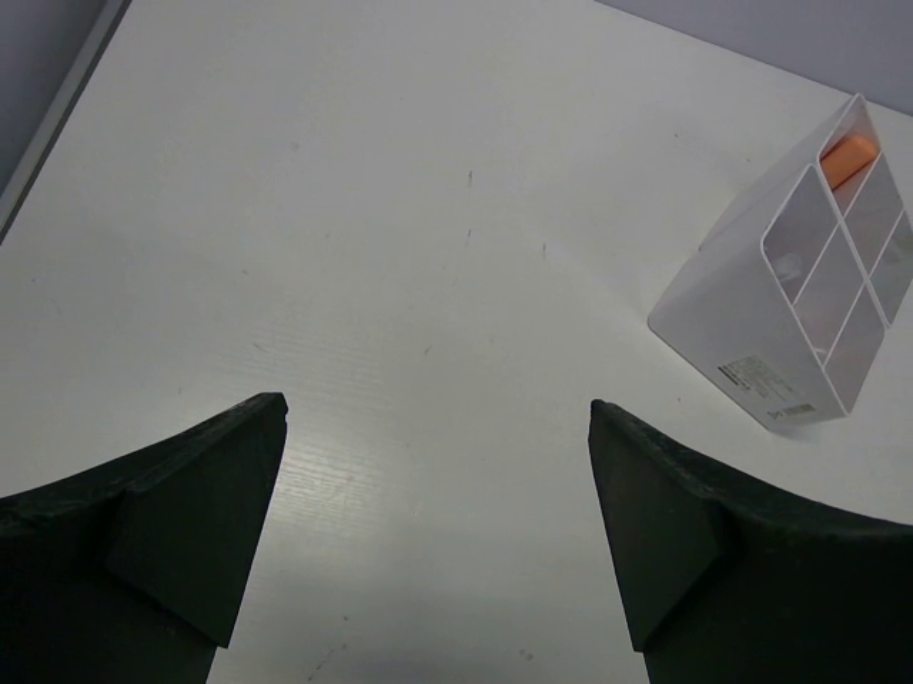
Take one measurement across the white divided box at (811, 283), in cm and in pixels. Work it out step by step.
True size: about 21.6 cm
Endpoints: (722, 388), (895, 185)
Apparent size = sqrt((895 - 722)^2 + (388 - 185)^2) = 267 px
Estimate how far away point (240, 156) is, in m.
0.420
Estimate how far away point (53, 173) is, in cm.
38.2
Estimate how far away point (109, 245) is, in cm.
37.5
